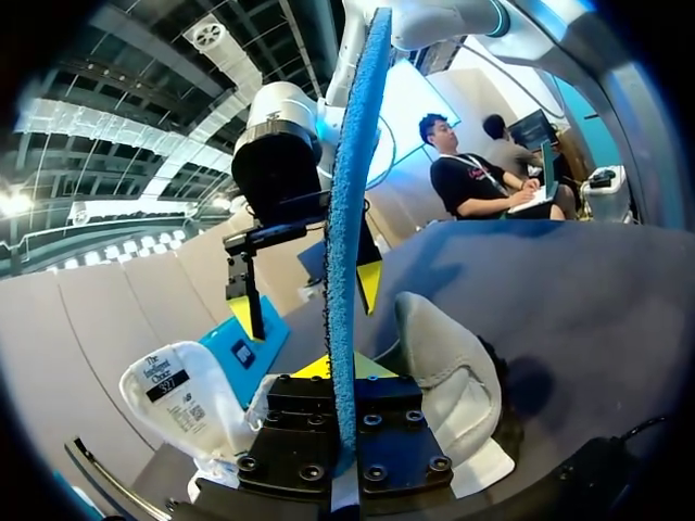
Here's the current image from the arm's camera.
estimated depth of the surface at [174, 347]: 0.1 metres
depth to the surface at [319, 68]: 4.7 metres
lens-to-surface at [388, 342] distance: 0.3 metres
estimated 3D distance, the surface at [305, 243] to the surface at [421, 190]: 1.3 metres
